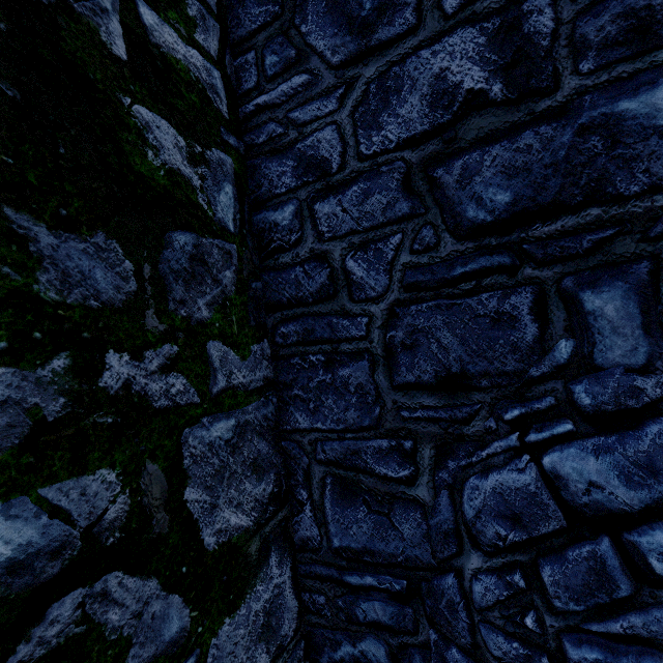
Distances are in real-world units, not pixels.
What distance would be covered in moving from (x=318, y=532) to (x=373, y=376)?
116cm

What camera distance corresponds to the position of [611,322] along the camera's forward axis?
5.17ft

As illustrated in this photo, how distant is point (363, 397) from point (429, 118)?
170 cm

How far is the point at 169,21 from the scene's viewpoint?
77.6 inches

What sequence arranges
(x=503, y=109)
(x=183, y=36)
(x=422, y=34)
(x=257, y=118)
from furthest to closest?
(x=257, y=118), (x=183, y=36), (x=422, y=34), (x=503, y=109)

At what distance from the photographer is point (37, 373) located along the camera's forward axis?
1.16m

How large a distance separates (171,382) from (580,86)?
2466 millimetres

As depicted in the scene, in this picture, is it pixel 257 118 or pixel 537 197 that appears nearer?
pixel 537 197

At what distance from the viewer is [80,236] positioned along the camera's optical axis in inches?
53.1

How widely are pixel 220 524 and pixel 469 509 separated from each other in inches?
52.3

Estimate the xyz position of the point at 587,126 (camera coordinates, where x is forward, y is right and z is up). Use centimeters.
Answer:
(160, 124, 99)

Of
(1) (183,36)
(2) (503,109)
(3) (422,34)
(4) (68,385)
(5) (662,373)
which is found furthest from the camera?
(1) (183,36)

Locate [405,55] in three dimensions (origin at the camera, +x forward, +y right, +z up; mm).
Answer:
(1963, 439, 1635)

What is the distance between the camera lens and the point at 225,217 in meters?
2.17

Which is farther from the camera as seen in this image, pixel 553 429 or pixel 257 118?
pixel 257 118

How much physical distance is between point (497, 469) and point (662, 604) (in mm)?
703

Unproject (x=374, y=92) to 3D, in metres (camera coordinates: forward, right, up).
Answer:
(2.04, 0.27, 1.47)

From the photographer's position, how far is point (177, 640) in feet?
4.83

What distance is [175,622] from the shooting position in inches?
58.1

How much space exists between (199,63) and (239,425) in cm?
234

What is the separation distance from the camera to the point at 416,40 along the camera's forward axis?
1934 millimetres

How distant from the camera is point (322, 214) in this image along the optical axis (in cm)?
221

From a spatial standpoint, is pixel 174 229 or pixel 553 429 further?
pixel 174 229
